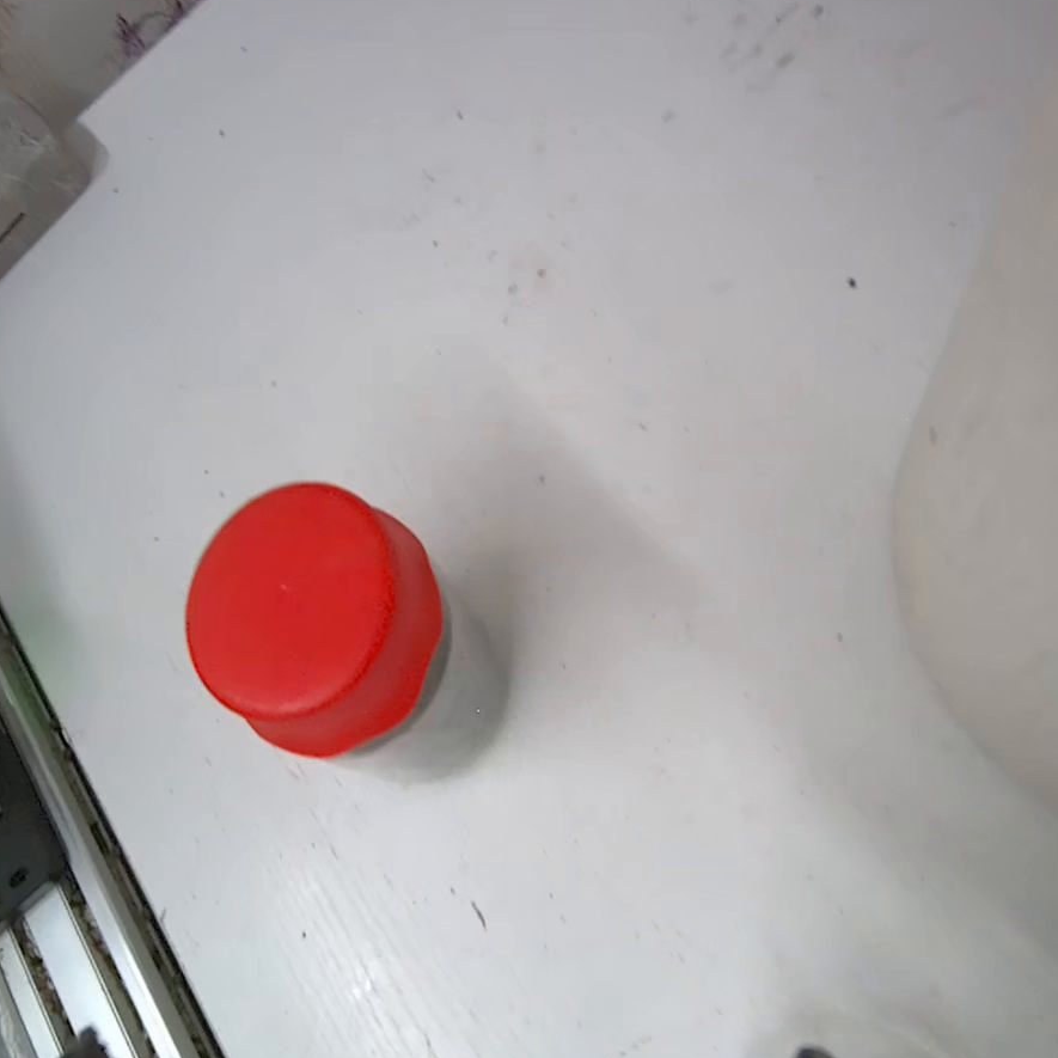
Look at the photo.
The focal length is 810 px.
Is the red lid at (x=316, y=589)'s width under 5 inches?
yes
